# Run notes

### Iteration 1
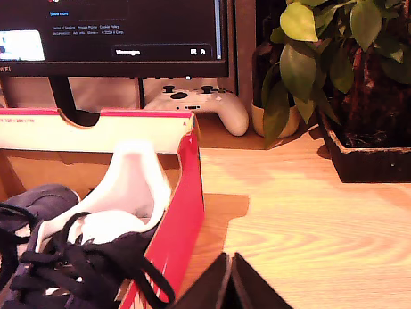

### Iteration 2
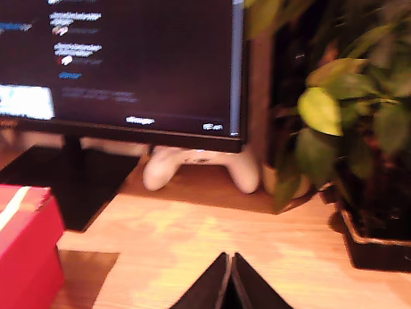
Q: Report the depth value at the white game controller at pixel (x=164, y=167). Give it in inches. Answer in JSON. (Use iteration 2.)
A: {"result_in": 22.3}
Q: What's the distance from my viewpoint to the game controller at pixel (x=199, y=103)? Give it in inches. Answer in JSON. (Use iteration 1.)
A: {"result_in": 23.3}
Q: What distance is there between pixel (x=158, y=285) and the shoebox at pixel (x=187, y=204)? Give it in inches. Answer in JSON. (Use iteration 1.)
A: {"result_in": 4.2}
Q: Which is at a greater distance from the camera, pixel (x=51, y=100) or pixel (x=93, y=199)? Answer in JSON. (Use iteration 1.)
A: {"result": "pixel (x=51, y=100)"}
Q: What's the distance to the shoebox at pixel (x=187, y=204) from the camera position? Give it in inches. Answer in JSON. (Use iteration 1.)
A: {"result_in": 13.3}
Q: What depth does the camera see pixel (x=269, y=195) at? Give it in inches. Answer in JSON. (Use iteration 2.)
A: {"result_in": 21.8}
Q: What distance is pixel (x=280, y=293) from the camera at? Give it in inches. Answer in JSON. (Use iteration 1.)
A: {"result_in": 12.1}
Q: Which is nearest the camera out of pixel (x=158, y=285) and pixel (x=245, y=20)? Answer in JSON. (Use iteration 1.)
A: {"result": "pixel (x=158, y=285)"}
